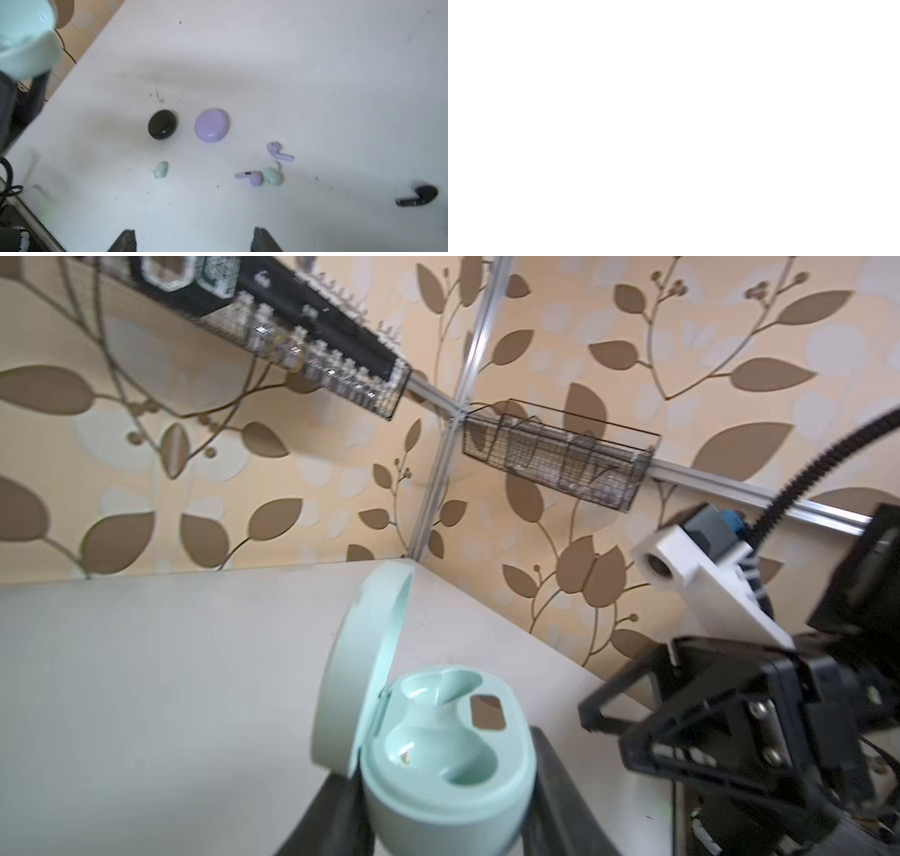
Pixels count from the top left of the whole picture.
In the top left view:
Q1. What's the approach-axis offset to the shut lavender case located at (211, 125) from the fingertips? Measure in millimetres.
A1. 212

Q2. What's the approach-axis offset to the shut black case located at (162, 123) from the fingertips? Measure in millimetres.
A2. 248

Q3. How far laterally do the gripper fingers have to travel to be aligned with the shut black case located at (162, 123)? Measure in millimetres. Positive means right.
A3. -47

Q4. Work out how far left or right the shut lavender case located at (211, 125) is from the claw. Measure in millimetres. Count right as positive.
A4. +28

